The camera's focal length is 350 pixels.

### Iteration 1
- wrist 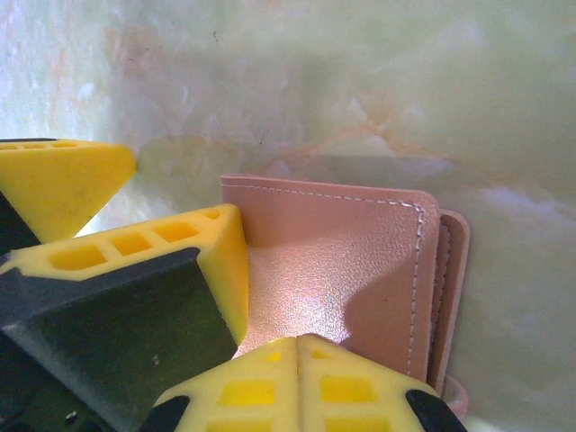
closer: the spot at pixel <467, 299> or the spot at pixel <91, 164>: the spot at pixel <467, 299>

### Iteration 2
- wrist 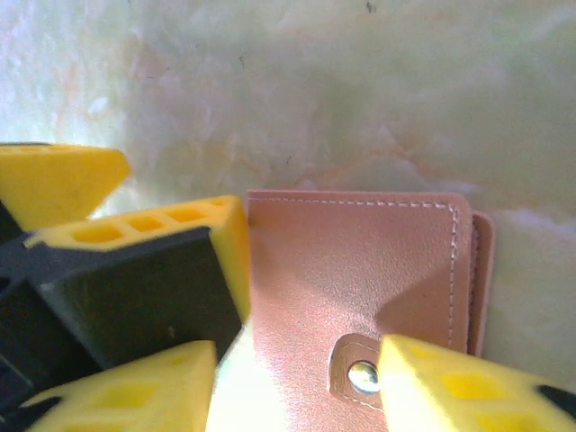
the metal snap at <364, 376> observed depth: 108 millimetres
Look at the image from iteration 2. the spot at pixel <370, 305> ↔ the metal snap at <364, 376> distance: 24 millimetres
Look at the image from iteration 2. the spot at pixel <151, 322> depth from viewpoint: 77 millimetres

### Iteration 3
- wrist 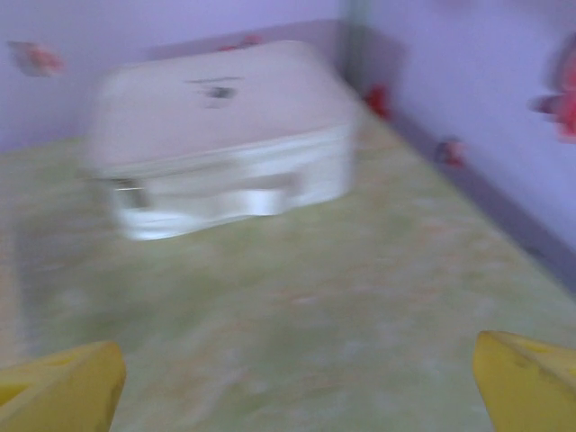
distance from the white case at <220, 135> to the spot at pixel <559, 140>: 316 millimetres
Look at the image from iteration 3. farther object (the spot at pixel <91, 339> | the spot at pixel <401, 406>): the spot at pixel <91, 339>
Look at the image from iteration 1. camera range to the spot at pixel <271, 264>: 111 millimetres
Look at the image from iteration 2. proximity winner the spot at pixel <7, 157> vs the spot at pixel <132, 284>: the spot at pixel <132, 284>
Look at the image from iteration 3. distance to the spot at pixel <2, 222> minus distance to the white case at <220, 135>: 62 millimetres
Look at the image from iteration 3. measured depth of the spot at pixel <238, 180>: 319 millimetres
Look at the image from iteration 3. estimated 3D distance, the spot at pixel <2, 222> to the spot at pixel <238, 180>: 269 millimetres
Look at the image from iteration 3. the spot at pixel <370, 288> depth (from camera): 306 millimetres
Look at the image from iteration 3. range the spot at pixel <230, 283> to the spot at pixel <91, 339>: 118 millimetres
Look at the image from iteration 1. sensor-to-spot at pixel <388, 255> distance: 85 millimetres
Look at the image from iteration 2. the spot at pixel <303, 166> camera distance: 121 millimetres
